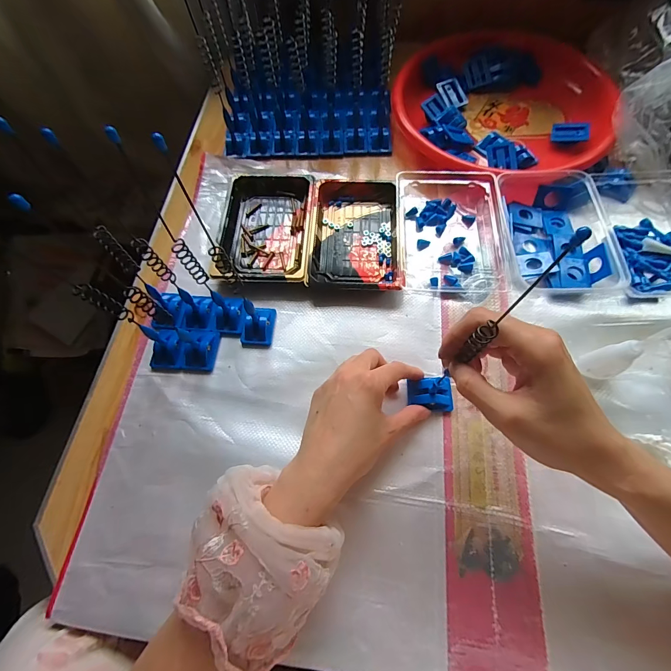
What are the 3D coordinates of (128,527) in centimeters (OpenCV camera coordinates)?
(-18.5, 17.1, 30.8)

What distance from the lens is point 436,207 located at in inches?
17.39

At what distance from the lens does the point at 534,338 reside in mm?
216

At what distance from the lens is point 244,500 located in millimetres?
251

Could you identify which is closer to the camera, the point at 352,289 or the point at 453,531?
the point at 453,531

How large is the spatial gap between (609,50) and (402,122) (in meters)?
0.316

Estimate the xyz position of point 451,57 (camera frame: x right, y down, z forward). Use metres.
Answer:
(0.200, -0.481, 0.598)

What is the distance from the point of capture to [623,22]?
1.585ft

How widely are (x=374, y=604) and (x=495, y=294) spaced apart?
12.78 inches

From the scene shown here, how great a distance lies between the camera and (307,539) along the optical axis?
237mm

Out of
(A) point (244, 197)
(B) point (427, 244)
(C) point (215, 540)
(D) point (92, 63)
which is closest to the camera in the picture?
(C) point (215, 540)

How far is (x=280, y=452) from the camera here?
33.3cm

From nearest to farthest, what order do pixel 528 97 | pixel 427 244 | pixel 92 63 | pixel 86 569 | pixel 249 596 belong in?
pixel 249 596 < pixel 86 569 < pixel 427 244 < pixel 528 97 < pixel 92 63

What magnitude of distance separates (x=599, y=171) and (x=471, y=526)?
1.516ft

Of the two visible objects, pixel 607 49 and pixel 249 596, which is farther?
pixel 607 49

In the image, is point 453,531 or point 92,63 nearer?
point 453,531

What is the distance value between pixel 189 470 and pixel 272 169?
0.394 m

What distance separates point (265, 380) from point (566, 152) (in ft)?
1.641

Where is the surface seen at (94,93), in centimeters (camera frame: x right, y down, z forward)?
(-48.0, -48.3, 69.1)

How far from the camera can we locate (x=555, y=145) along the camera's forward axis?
1.571ft

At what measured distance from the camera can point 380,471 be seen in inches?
12.65

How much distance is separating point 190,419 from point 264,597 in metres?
0.181

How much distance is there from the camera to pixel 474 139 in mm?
491
